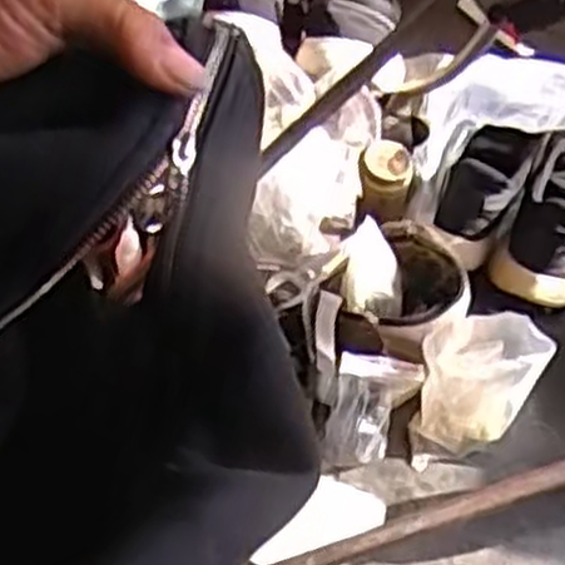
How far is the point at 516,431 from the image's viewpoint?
2.808 ft

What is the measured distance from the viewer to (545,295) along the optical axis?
0.907 meters

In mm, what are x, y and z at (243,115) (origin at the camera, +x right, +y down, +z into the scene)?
(-15, -63, 395)

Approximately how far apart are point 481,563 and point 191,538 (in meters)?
0.524

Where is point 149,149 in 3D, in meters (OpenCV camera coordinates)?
(-0.046, -0.045, 0.353)

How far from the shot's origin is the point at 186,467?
0.381 m

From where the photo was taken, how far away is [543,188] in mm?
923

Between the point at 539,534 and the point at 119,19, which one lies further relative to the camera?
the point at 539,534

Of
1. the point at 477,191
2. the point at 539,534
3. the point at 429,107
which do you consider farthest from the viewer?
the point at 429,107

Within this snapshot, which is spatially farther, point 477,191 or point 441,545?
point 477,191

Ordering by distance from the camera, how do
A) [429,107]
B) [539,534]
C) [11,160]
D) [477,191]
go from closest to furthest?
1. [11,160]
2. [539,534]
3. [477,191]
4. [429,107]

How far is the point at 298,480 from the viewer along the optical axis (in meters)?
0.374

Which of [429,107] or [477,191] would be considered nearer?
[477,191]

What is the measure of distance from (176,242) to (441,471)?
50.7 cm

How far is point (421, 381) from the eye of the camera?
0.813 metres

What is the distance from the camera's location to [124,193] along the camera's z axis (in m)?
0.353

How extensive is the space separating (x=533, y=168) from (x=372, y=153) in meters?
0.144

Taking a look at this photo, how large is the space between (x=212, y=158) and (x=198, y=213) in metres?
0.021

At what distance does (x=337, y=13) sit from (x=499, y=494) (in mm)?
441

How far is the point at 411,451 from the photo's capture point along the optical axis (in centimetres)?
83.5

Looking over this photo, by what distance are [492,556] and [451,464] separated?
0.083 m

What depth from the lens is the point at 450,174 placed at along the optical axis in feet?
2.940

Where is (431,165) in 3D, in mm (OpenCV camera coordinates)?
(132, -102, 914)
